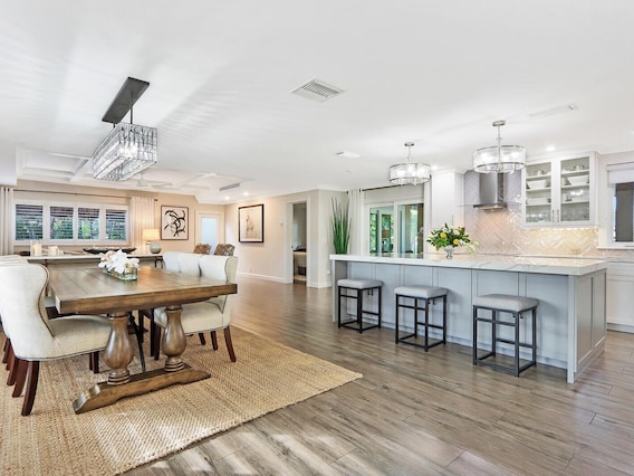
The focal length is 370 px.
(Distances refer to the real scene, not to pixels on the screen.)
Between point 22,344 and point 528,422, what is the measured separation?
125 inches

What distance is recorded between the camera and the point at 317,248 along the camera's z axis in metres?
8.41

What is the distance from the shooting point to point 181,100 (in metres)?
3.32

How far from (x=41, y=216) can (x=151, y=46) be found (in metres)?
8.63

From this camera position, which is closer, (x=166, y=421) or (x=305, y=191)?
(x=166, y=421)

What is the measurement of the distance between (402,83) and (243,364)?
107 inches

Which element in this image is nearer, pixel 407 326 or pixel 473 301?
pixel 473 301

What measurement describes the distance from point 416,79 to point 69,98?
2991 mm

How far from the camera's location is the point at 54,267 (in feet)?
15.8

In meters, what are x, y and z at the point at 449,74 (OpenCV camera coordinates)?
(1.01, -1.24, 2.73)

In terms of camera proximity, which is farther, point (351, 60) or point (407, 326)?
point (407, 326)

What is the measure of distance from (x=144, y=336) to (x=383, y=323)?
112 inches

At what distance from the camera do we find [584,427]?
2114mm

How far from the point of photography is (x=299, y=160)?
584 cm

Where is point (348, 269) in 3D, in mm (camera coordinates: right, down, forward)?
(446, 438, 5009)

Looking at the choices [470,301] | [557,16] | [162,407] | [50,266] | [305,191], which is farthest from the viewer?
[305,191]

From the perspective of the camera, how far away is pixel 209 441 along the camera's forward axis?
2052mm

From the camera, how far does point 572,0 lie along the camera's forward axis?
6.10 ft

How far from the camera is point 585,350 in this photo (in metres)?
3.03

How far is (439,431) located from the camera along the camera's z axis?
210cm

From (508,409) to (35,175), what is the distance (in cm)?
957

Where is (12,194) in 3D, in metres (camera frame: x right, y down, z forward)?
(-6.81, -0.97, 8.51)

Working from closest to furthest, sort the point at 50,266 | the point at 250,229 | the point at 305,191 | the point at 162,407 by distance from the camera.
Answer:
the point at 162,407 < the point at 50,266 < the point at 305,191 < the point at 250,229
